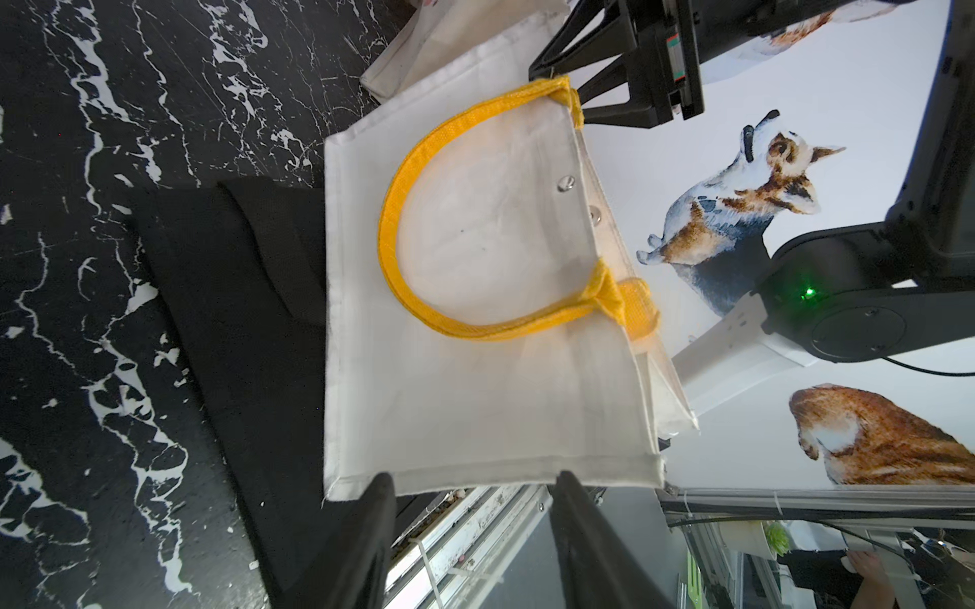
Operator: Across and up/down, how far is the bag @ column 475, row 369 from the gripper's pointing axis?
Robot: It's 0.1cm to the left and 4.2cm down in the gripper's frame.
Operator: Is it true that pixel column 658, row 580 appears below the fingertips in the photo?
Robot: Yes.
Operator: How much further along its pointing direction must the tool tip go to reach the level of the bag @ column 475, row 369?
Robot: About 10.3cm along the axis.
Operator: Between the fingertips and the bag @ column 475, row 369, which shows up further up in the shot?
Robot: In the shot, the bag @ column 475, row 369 appears further up.
